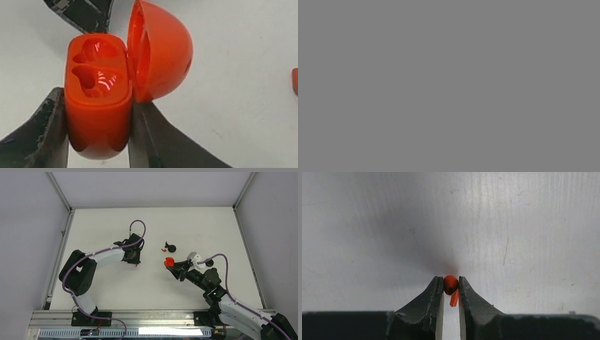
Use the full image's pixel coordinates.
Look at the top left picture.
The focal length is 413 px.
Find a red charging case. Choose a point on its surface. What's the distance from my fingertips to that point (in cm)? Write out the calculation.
Where the fingertips would meet: pixel (99, 98), depth ≈ 14.9 cm
Red charging case: pixel (100, 90), depth ≈ 12.6 cm
Ahead = object depth - fingertip depth = 12.6 - 14.9 = -2.3 cm
Right of the fingertips ≈ 0.0 cm
Down from the fingertips ≈ -0.5 cm
Distance = √(ahead² + right² + down²) = √((-2.3)² + 0.0² + (-0.5)²) = 2.4 cm
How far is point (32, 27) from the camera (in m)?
0.42
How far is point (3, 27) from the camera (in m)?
0.42
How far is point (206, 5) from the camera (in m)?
0.41
